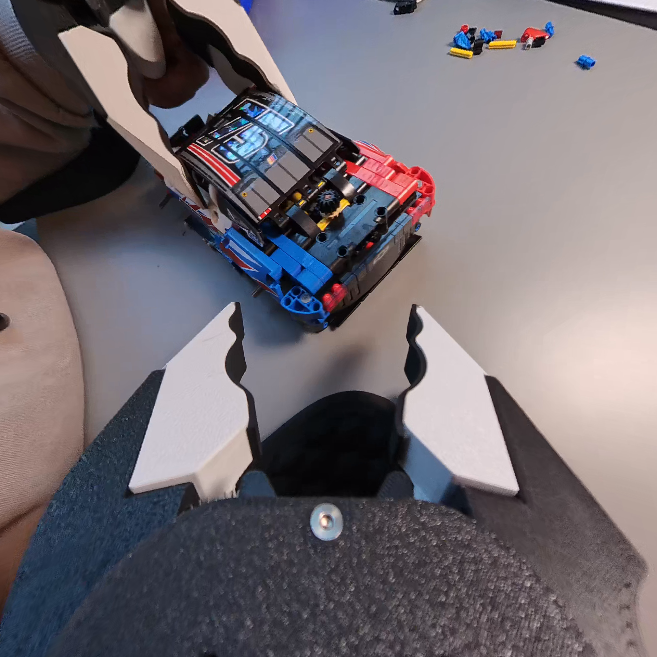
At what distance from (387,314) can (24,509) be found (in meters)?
0.236

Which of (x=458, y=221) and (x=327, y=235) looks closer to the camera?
(x=327, y=235)

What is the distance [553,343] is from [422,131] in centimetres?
21.0

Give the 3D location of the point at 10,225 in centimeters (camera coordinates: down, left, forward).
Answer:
(-11.7, 36.2, 31.3)

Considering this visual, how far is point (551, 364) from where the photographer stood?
0.510 ft

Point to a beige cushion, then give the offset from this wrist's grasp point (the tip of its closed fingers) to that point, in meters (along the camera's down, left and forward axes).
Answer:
[32, 355], offset (0.033, 0.206, 0.039)

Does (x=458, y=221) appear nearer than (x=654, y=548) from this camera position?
No

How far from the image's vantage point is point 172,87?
8.49 inches

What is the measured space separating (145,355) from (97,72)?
174mm

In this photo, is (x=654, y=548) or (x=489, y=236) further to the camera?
(x=489, y=236)

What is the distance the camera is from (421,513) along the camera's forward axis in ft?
0.166

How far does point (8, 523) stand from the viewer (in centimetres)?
14.7

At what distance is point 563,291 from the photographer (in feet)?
0.558

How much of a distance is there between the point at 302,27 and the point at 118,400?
1.614ft

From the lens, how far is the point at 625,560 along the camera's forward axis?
119 millimetres

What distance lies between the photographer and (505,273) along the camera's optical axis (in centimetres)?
18.2

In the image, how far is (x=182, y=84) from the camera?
0.710 ft

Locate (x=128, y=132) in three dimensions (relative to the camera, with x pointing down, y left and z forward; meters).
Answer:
(-0.115, 0.117, 0.162)

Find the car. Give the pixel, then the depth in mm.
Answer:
[312,213], 162 mm
